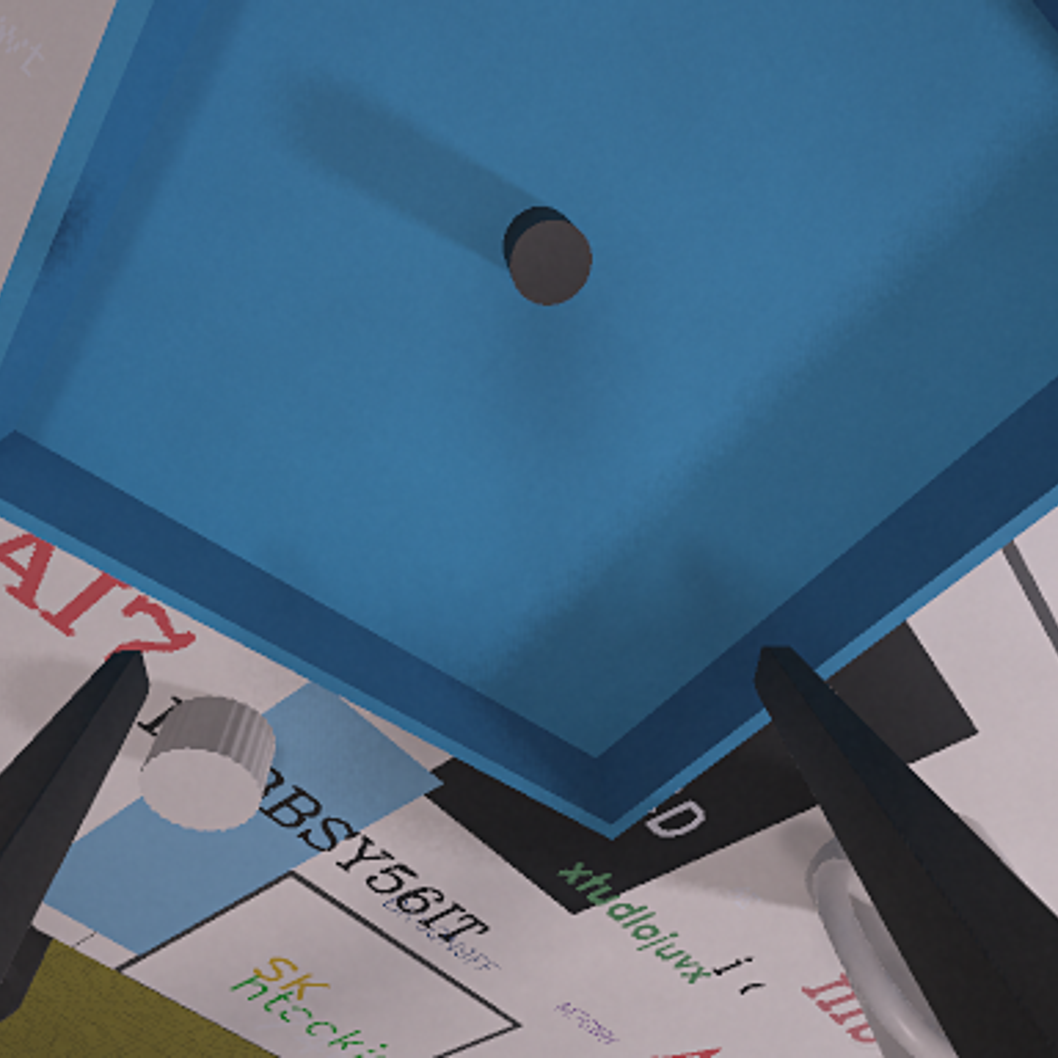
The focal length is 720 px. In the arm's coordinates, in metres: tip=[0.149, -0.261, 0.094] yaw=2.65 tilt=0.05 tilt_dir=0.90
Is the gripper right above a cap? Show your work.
Cap: pixel (546, 257)
Going straight down, the gripper lands at: (449, 474)
Error right in the picture ~ 0.019 m
Error up in the picture ~ 0.059 m
Picture right, in the arm's axes = (cos(yaw), sin(yaw)) = (cos(2.65), sin(2.65)) = (-0.882, 0.472)
Picture up, in the arm's axes = (-sin(yaw), cos(yaw)) = (-0.472, -0.882)
Move = error right * picture right + error up * picture up = 0.019 * (-0.882, 0.472) + 0.059 * (-0.472, -0.882) = (-0.045, -0.043) m
New position = tip + move = (0.149, -0.261) + (-0.045, -0.043) = (0.104, -0.304) m
Distance to move = sqrt((-0.045)**2 + (-0.043)**2) = 0.062 m
Lined up (within 0.02 m)? 0.062 >= 0.02, so no
